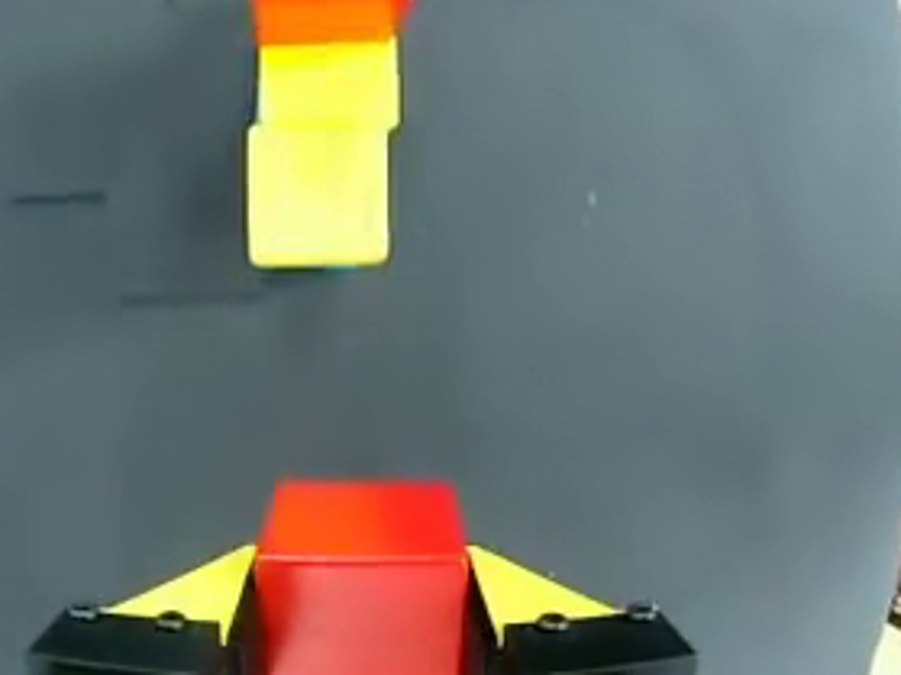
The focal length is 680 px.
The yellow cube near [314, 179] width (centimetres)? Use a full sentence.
The span of the yellow cube near [314, 179] from edge to edge is 3.1 cm.

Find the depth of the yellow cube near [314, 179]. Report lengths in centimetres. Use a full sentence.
The z-distance from the camera to the yellow cube near [314, 179] is 14.7 cm.

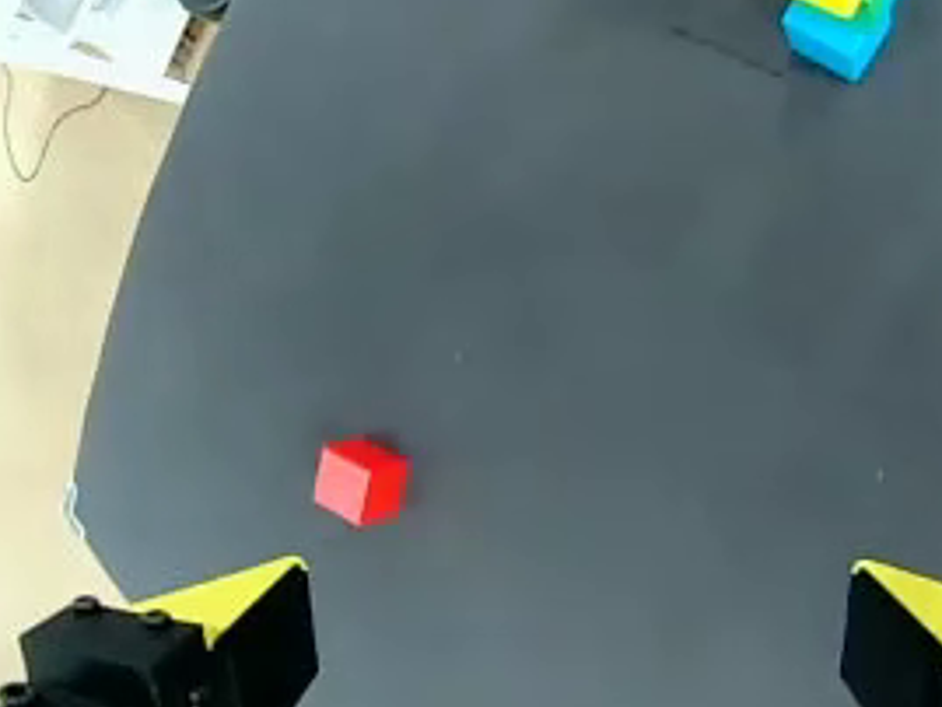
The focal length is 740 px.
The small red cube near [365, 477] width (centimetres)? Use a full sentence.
The span of the small red cube near [365, 477] from edge to edge is 4.0 cm.

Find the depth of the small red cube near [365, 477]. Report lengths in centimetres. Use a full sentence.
The z-distance from the camera to the small red cube near [365, 477] is 31.7 cm.

